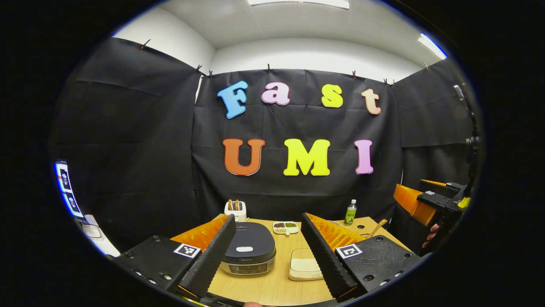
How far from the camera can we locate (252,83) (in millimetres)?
1055

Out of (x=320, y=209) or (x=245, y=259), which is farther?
(x=320, y=209)

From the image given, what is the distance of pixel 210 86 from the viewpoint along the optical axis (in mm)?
1081

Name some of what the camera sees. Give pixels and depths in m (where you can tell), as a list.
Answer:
- small divided dish (285, 227): 0.715 m
- lit screen (66, 192)
- green bottle (350, 213): 0.666 m
- dark rice cooker (247, 253): 0.289 m
- white toaster (235, 210): 0.661 m

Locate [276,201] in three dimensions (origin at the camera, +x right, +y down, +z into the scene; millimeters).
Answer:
(24, 373, 942)

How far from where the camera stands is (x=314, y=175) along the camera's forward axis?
0.951 m

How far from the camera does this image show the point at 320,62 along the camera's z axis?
1.155 meters

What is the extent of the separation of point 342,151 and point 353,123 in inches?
10.27

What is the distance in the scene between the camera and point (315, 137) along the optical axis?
3.150 ft

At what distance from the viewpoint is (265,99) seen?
1.019m

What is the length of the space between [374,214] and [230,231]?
1.089 meters

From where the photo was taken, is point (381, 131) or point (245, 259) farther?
point (381, 131)

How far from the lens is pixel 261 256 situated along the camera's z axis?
284 mm

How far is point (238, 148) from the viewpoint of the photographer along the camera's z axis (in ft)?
3.322

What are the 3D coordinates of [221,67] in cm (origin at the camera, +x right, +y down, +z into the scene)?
(-58.0, -110.7, 127.4)

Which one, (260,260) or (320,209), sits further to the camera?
(320,209)

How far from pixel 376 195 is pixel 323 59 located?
60.99 inches

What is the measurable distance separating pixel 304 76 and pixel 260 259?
129.5 centimetres
